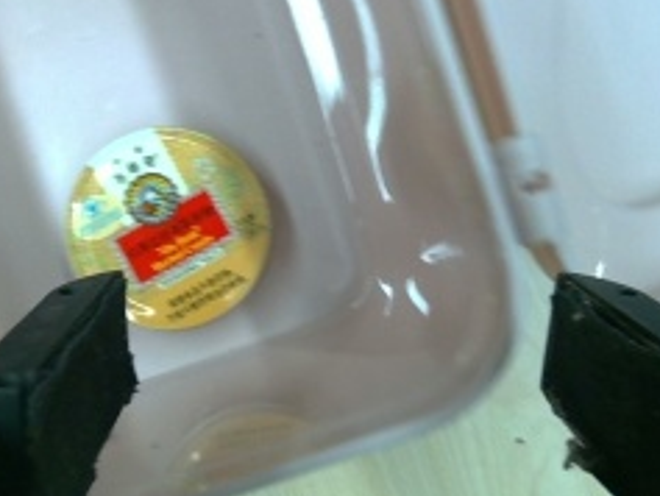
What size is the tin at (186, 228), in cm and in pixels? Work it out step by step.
Real size ≈ 6.8 cm
Endpoints: (68, 228), (268, 228)
Size in the image = 268 - 68 = 200 px
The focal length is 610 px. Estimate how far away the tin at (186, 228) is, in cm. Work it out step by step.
Distance from the camera = focal length × real size / size in the image = 610 × 6.8 / 200 = 20.7 cm
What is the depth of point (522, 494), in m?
0.243
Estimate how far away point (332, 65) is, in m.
0.230
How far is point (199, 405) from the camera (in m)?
0.233
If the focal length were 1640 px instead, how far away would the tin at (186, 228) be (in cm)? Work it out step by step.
Distance from the camera = focal length × real size / size in the image = 1640 × 6.8 / 200 = 55.8 cm
